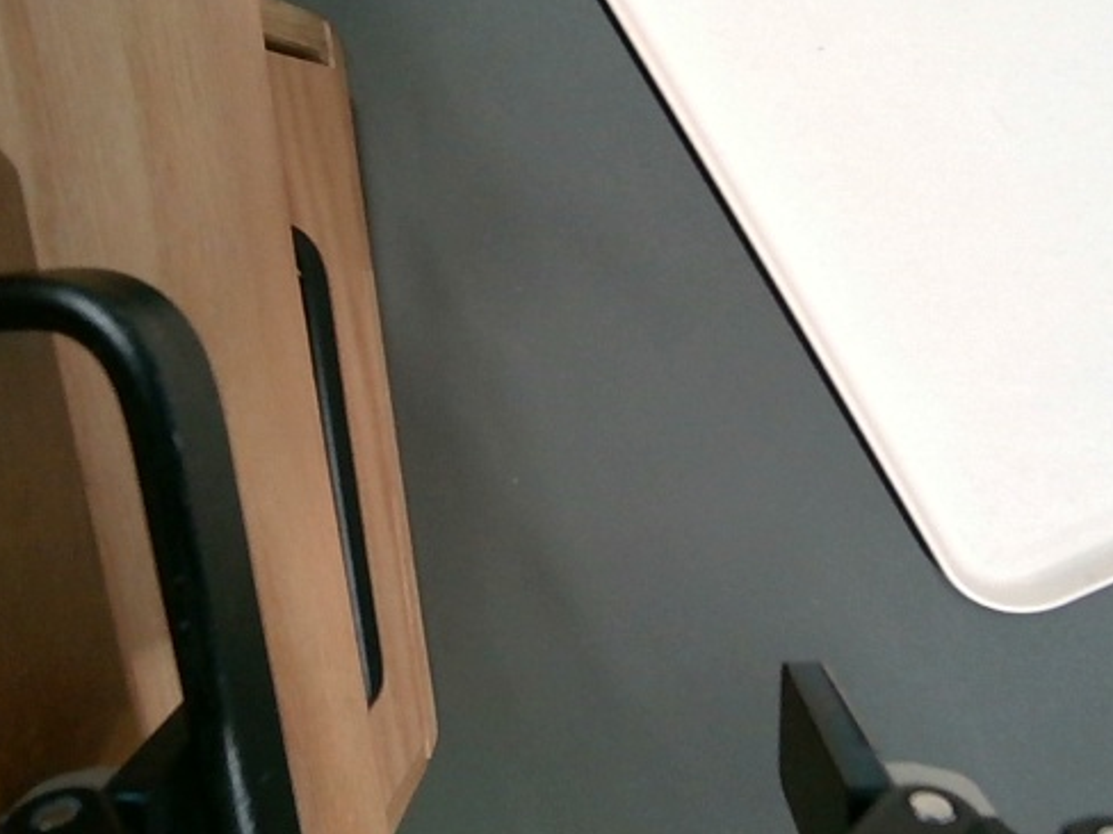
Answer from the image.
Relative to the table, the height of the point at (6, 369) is 25.9cm.
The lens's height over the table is 37.2cm.
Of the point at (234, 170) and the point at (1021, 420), the point at (234, 170) is higher.
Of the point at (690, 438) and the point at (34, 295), the point at (690, 438) is lower.
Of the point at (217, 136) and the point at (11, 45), the point at (11, 45) is higher.
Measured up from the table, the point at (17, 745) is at 27.9cm.
